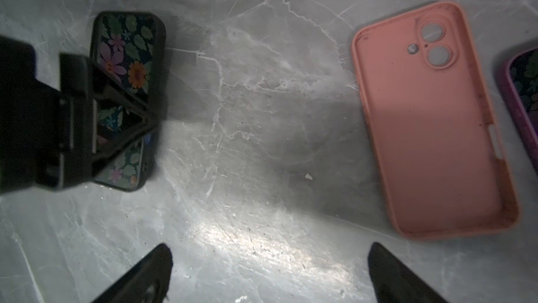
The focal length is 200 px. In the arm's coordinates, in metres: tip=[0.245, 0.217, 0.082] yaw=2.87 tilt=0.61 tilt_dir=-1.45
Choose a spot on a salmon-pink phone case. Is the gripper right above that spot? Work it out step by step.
Salmon-pink phone case: at (450, 195)
Where the gripper would land: (287, 214)
Offset right in the picture ≈ 0.116 m
Offset up in the picture ≈ 0.018 m
Picture right, in the arm's axes = (cos(yaw), sin(yaw)) = (cos(2.87), sin(2.87)) = (-0.963, 0.268)
Picture up, in the arm's axes = (-sin(yaw), cos(yaw)) = (-0.268, -0.963)
Move = offset right · picture right + offset up · picture up = 0.116 · (-0.963, 0.268) + 0.018 · (-0.268, -0.963) = (-0.117, 0.014) m
Target = tip + move = (0.245, 0.217) + (-0.117, 0.014) = (0.128, 0.231) m
Length of the move = √((-0.117)² + 0.014²) = 0.118 m
Lined up (within 0.02 m)? 0.118 ≥ 0.02, so no
